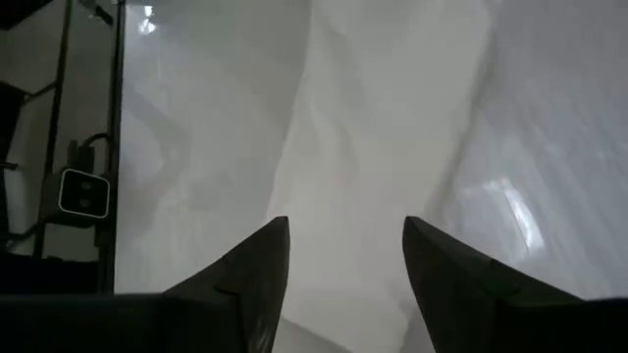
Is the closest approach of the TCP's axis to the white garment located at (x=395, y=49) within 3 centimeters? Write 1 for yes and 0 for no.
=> 0
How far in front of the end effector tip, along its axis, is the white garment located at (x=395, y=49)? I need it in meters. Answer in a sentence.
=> The axial distance from the jaws to the white garment located at (x=395, y=49) is 0.182 meters.
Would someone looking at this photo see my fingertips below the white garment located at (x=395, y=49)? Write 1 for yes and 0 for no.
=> 1.
